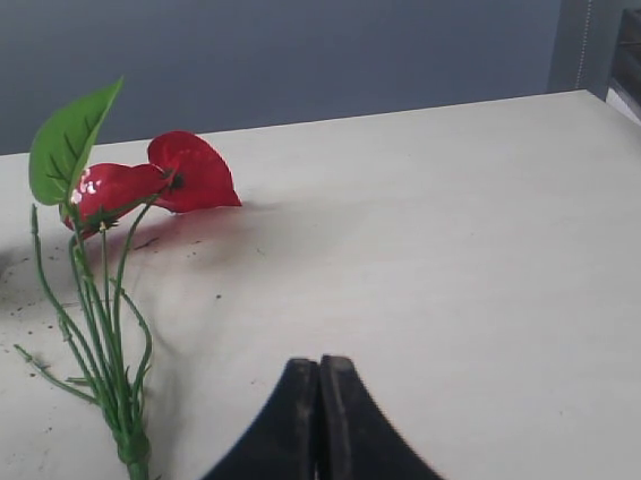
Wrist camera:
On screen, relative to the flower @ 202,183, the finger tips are lower.
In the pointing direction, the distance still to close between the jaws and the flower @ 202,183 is 41 centimetres.
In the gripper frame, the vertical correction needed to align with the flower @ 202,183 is 5 centimetres down.
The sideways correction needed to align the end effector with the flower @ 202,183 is 11 centimetres left.
